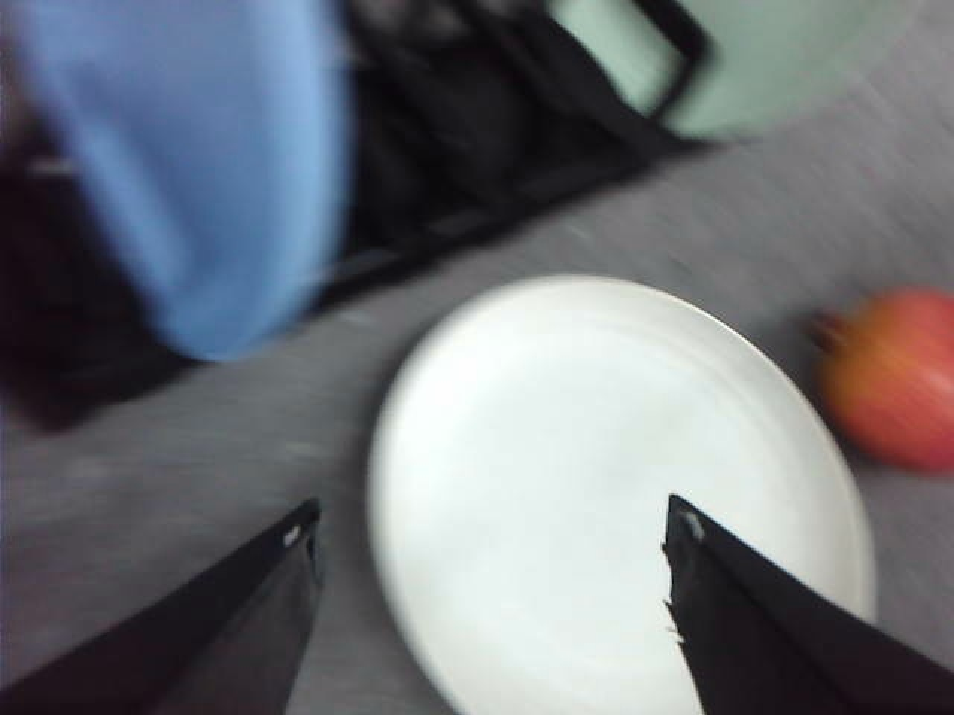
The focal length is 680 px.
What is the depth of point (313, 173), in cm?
17.6
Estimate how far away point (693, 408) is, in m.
0.33
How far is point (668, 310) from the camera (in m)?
0.32
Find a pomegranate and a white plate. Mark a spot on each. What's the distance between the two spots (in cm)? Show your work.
Pomegranate: pixel (889, 353), depth: about 28.6 cm
White plate: pixel (568, 401), depth: about 31.3 cm
Offset across the image: about 13.3 cm
Depth offset = 31.3 - 28.6 = 2.7 cm
Distance = sqrt(offset across the image^2 + depth offset^2) = sqrt(13.3^2 + 2.7^2) = 13.6 cm
